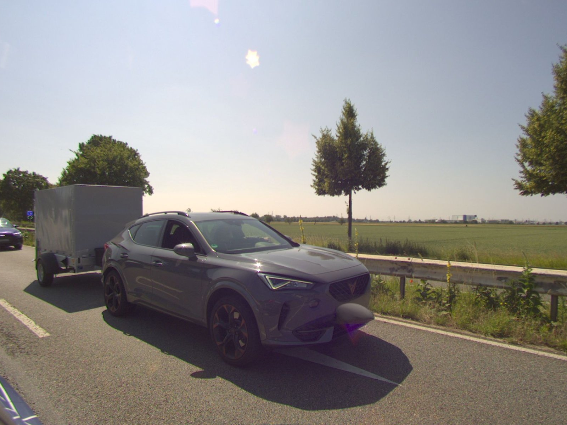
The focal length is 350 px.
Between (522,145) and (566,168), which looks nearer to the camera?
(566,168)

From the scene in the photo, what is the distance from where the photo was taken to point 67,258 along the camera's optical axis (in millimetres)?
7214

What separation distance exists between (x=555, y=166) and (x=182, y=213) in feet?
52.0

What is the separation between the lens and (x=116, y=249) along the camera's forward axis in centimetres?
518

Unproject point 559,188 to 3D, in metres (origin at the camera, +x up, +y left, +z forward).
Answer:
(1.06, -12.31, 15.87)

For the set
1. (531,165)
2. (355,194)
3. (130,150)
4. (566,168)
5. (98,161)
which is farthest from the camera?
(130,150)

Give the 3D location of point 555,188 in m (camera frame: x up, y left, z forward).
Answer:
(1.07, -12.38, 16.15)

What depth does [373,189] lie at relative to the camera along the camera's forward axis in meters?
23.1

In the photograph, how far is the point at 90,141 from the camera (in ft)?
155

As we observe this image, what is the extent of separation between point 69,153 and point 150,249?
43325 millimetres

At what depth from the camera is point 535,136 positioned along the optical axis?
15.3 m

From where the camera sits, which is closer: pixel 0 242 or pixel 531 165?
pixel 0 242

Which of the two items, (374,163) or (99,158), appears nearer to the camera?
(374,163)

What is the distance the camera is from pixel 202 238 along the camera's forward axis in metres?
5.64

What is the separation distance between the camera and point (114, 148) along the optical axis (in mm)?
47569

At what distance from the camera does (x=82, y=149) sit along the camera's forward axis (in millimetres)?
46295

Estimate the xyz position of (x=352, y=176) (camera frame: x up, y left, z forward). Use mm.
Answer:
(2166, -4239, 21816)

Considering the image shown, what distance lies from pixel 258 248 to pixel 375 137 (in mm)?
20186

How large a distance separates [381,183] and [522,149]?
823 cm

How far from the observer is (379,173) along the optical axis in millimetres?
21669

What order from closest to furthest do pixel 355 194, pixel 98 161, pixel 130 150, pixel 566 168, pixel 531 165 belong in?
pixel 566 168 < pixel 531 165 < pixel 355 194 < pixel 98 161 < pixel 130 150

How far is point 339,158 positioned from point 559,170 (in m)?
11.7

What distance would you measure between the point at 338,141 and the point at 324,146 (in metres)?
1.00
